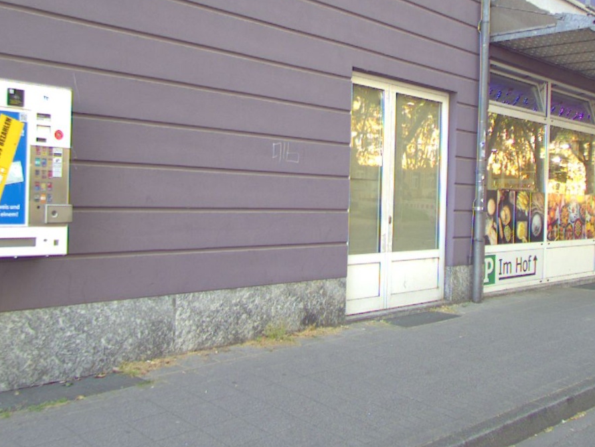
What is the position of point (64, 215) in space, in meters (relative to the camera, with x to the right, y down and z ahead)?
(-1.47, -0.05, 4.12)

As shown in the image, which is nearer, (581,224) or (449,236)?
(449,236)

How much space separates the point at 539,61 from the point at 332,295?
505 cm

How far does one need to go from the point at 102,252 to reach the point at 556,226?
769 centimetres

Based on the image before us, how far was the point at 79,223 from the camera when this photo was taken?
4.52m

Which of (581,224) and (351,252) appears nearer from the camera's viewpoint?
(351,252)

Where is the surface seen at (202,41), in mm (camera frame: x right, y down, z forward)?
(-755, -1387, 5179)

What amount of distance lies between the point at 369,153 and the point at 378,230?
0.81 meters

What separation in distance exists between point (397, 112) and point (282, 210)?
7.00 ft

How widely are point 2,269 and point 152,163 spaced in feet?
4.30

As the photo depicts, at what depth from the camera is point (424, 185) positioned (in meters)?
7.78

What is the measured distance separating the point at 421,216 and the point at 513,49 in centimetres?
276

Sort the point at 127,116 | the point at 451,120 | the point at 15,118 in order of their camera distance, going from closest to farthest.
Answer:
the point at 15,118, the point at 127,116, the point at 451,120

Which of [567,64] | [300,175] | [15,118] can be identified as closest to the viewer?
[15,118]

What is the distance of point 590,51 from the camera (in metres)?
9.01

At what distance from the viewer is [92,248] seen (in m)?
4.58

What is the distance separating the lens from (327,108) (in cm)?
629

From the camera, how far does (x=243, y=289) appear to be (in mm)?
5637

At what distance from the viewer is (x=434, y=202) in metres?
7.95

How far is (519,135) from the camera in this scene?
19655mm

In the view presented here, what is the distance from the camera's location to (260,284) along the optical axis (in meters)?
5.80

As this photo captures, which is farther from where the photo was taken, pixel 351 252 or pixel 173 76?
pixel 351 252

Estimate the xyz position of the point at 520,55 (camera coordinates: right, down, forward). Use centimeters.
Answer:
(299, -218, 895)
